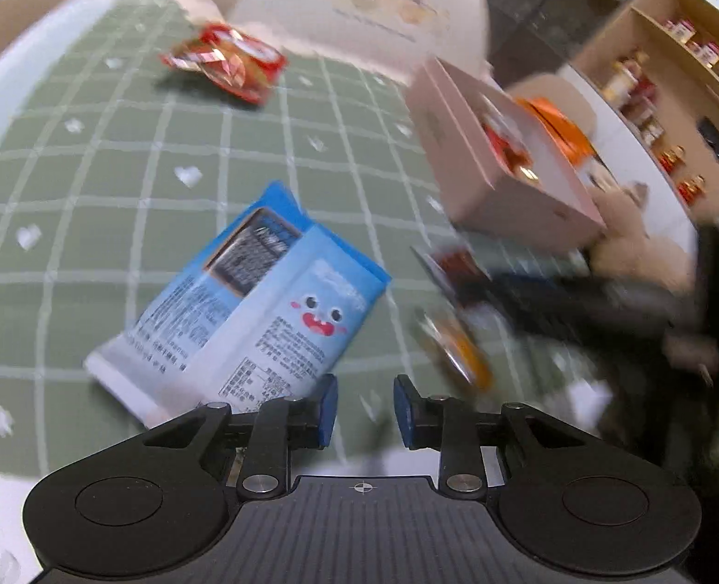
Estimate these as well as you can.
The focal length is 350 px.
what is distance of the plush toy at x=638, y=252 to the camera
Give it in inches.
12.6 in.

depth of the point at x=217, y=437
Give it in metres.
0.077 m.

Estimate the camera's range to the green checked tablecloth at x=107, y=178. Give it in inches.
6.4 in.

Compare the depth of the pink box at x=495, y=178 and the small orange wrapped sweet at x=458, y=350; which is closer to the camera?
The small orange wrapped sweet.

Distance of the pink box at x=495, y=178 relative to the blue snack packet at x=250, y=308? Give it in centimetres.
20.1 cm.

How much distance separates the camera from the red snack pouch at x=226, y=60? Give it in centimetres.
23.5 cm.

